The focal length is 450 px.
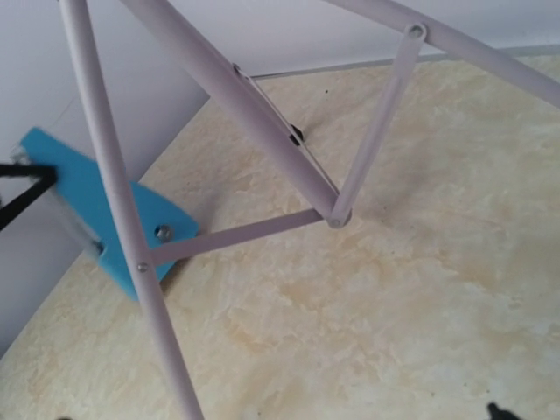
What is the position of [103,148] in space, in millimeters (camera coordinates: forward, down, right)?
(213, -31, -86)

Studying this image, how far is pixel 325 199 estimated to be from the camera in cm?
30.3

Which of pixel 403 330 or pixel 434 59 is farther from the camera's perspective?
pixel 434 59

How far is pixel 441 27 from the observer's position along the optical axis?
0.691ft

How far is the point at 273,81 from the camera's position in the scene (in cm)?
67.4

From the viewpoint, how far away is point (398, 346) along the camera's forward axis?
0.260 metres

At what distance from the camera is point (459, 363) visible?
0.227 m

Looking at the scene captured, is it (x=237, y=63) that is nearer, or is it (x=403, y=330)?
(x=403, y=330)

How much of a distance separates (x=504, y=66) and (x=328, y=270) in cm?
19.2

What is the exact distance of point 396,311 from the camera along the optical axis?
277 millimetres

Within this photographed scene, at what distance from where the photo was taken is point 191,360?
0.374 metres

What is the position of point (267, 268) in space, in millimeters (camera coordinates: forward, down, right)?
(390, 51, -7)

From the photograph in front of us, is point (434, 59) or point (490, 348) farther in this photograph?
point (434, 59)

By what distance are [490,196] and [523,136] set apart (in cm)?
5.7

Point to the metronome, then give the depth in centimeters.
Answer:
(87, 206), 42.8 centimeters

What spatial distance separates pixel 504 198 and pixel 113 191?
0.789 ft

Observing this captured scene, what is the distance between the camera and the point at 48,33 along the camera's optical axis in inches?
27.70

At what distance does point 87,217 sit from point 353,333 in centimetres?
28.6
